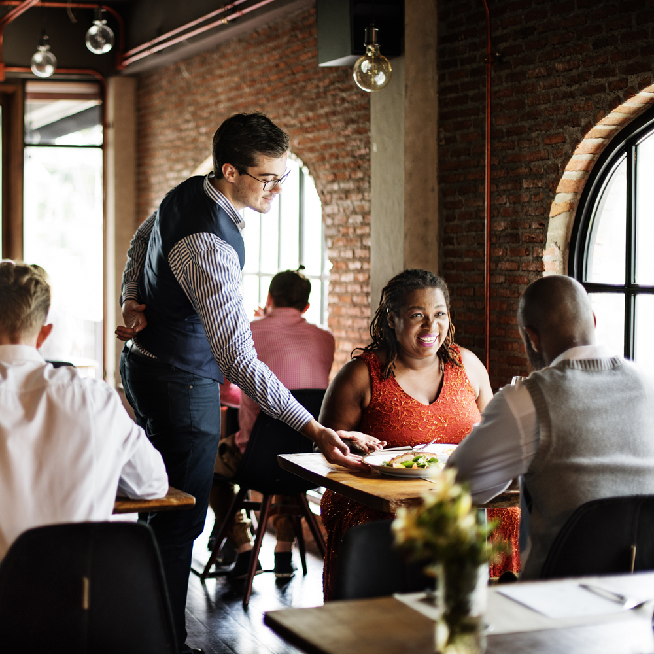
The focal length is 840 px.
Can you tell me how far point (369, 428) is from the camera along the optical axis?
3018 mm

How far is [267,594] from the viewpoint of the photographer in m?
4.05

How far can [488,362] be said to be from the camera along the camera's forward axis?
15.0 feet

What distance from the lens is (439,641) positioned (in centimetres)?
116

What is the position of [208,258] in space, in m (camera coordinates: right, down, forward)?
(-0.37, -0.21, 2.58)

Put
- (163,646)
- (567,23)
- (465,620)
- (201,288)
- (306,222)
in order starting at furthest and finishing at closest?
(306,222) > (567,23) > (201,288) > (163,646) > (465,620)

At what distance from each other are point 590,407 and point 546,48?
2.83 meters

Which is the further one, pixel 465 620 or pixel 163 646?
pixel 163 646

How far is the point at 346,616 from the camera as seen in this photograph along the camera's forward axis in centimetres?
142

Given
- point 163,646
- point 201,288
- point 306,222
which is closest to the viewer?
point 163,646

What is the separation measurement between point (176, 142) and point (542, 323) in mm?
6427

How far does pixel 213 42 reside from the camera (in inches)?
284

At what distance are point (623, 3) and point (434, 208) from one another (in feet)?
5.11

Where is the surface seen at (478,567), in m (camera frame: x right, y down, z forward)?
(0.20, 0.31, 1.10)

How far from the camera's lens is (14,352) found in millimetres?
1935

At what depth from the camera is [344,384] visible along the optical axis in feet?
9.96

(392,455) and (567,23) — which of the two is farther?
(567,23)

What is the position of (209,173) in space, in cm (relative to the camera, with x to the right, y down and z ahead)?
(-41, -53, 290)

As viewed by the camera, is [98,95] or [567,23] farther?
[98,95]

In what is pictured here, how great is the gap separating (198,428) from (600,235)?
8.12 ft

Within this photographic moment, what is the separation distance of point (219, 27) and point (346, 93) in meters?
1.67

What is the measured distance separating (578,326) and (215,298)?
1.10 m

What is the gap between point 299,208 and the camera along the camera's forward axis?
666 centimetres
